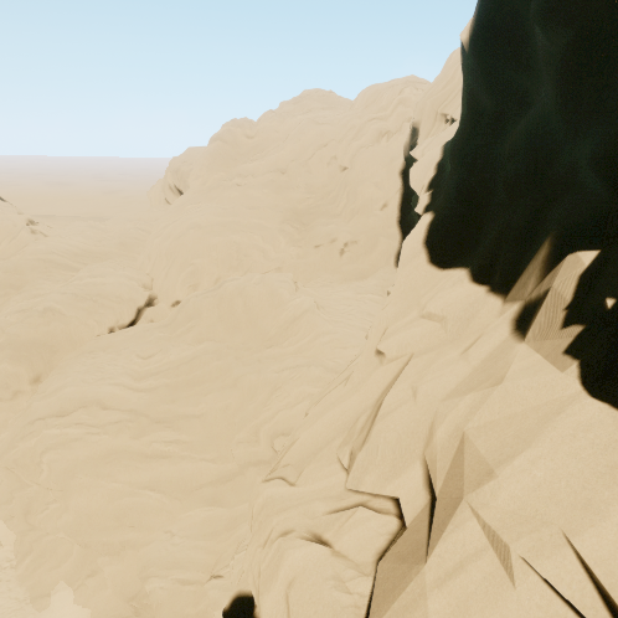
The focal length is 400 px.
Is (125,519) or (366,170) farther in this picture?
(366,170)

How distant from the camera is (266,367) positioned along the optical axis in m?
21.8

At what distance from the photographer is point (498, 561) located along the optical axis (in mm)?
3655

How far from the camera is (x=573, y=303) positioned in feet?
14.8

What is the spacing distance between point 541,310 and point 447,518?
285 cm

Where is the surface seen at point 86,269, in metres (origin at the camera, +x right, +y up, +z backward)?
(-16.81, 3.06, -31.46)

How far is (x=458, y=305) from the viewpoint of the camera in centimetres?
746

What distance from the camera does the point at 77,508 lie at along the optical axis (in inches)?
819

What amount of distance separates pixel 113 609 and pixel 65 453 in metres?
7.77

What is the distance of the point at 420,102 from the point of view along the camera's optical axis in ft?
72.5

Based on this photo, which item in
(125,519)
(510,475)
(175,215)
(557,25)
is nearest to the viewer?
(510,475)

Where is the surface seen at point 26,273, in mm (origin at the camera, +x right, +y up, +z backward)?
(-21830, 2853, -32548)

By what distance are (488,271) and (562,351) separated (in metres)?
3.33

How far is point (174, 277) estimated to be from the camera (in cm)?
3101

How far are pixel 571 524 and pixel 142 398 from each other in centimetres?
2287

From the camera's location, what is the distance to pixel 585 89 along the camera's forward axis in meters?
4.57

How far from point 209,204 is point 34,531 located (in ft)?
79.3

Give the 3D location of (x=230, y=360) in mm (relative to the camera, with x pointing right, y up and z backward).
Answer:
(-4407, -2880, -23206)

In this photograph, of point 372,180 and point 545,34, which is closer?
point 545,34

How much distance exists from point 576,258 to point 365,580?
489 cm

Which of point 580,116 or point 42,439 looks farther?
point 42,439

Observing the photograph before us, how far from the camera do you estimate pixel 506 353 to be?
555 centimetres

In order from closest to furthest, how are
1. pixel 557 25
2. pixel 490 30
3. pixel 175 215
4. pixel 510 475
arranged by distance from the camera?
pixel 510 475 → pixel 557 25 → pixel 490 30 → pixel 175 215
